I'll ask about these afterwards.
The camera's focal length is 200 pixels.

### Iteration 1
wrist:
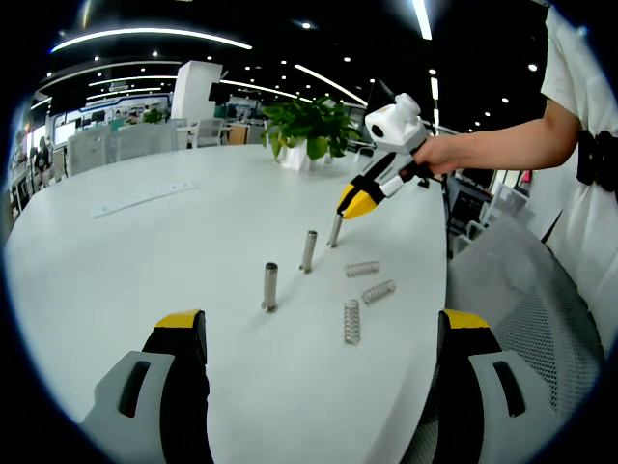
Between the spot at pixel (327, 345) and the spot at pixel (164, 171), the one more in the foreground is the spot at pixel (327, 345).

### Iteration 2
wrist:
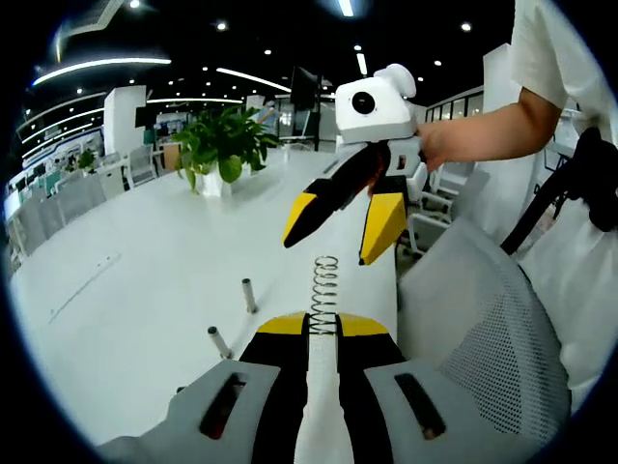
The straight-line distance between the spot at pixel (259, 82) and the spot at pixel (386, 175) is 672.5cm.
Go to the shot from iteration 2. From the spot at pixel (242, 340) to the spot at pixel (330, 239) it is 29.3cm.
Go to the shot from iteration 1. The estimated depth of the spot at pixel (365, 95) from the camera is 522.3cm.
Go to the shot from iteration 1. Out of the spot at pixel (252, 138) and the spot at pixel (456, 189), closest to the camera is the spot at pixel (456, 189).
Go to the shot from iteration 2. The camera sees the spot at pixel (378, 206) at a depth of 13.3cm.
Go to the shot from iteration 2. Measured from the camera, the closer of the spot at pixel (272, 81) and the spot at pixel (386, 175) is the spot at pixel (386, 175).
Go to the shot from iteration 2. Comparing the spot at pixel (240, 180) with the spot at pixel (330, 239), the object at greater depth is the spot at pixel (240, 180).
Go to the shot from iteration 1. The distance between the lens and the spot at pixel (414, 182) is 113.7cm.
